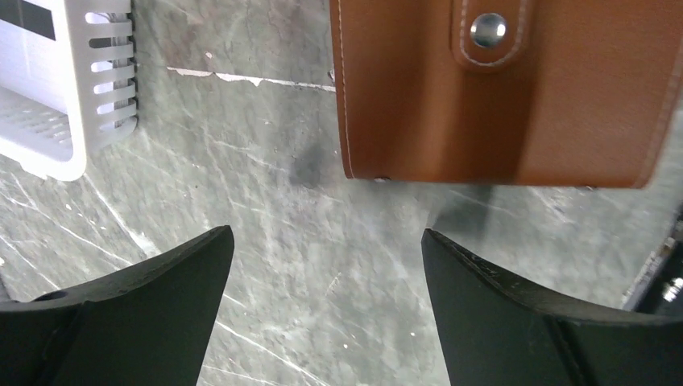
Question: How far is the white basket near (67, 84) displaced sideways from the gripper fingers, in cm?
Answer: Left by 10.1 centimetres.

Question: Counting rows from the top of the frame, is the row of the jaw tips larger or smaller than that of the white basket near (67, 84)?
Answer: Larger.

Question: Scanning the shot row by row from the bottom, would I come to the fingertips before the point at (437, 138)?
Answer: Yes.

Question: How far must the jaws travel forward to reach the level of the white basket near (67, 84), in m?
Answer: 0.036 metres.

